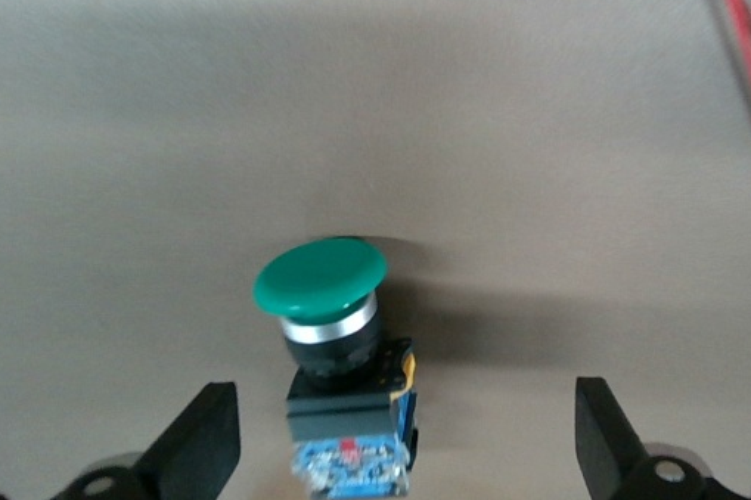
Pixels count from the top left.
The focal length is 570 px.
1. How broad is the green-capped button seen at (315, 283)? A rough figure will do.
4 cm
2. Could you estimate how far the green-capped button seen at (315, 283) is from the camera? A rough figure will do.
17 cm
